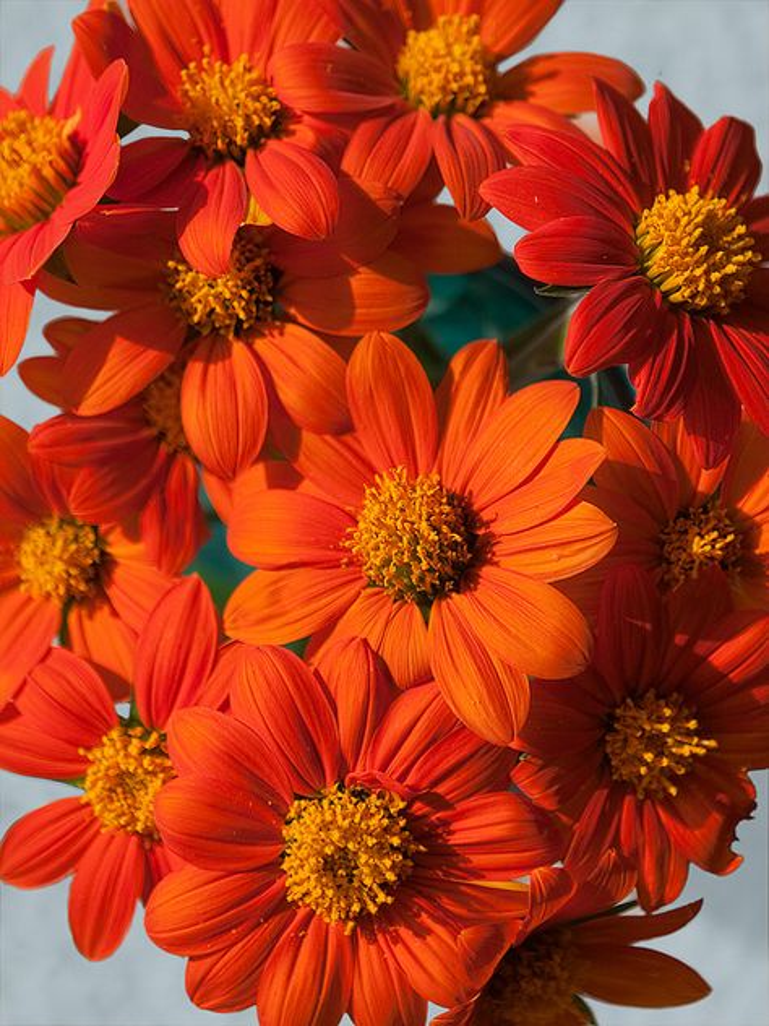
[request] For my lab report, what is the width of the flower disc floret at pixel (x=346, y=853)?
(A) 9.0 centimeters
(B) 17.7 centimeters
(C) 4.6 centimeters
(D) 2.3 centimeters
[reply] D
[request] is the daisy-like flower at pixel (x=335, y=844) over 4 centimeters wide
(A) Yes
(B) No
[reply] A
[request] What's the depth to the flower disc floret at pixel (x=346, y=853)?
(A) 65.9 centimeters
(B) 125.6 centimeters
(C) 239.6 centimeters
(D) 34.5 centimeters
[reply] D
